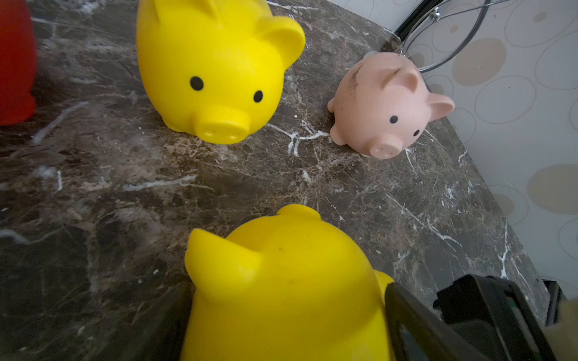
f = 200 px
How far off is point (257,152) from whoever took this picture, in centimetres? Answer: 20.7 centimetres
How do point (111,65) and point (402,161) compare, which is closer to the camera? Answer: point (111,65)
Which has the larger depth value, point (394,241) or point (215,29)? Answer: point (394,241)
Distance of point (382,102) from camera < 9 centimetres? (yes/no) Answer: no
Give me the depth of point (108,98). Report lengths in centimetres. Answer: 15.9 centimetres
